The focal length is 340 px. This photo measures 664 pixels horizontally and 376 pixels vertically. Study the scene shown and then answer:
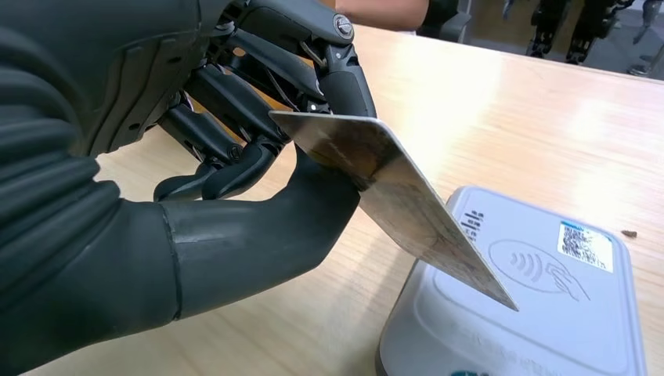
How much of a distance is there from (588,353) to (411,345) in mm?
60

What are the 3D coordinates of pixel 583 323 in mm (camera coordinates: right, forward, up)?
(93, 124, -49)

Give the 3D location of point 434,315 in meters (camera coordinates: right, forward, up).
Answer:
(0.038, 0.125, -0.046)

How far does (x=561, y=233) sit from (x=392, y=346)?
0.102 metres

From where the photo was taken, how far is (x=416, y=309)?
12.8 cm

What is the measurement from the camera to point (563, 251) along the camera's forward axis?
0.151m

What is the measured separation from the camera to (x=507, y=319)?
0.406 feet

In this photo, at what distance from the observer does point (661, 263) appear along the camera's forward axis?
0.186 meters

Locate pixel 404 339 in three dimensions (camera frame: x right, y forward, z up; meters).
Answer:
(0.026, 0.120, -0.053)

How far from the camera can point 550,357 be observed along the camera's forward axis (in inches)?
4.48

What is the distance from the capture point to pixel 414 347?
11.7cm

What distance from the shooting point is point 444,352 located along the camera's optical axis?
115mm

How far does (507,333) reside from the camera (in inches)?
4.73

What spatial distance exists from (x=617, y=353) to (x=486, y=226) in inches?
2.56

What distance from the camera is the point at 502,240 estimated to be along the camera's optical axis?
0.508 feet

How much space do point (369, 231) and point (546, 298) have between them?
92 millimetres

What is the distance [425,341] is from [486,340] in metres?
0.021
